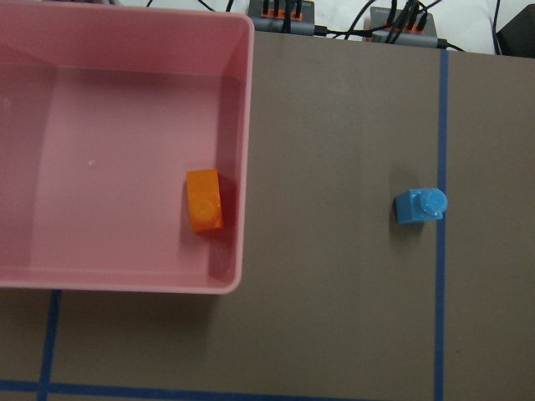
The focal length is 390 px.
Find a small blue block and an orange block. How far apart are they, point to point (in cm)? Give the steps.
Small blue block: pixel (416, 205), depth ≈ 38.1 cm
Orange block: pixel (203, 181), depth ≈ 38.2 cm
Gap across the image ≈ 21.2 cm
Depth gap = 38.2 - 38.1 = 0.1 cm
Distance = √(gap across the image² + depth gap²) = √(21.2² + 0.1²) = 21.2 cm
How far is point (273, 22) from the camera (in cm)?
53.1
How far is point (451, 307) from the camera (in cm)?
41.0
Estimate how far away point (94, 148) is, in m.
0.41
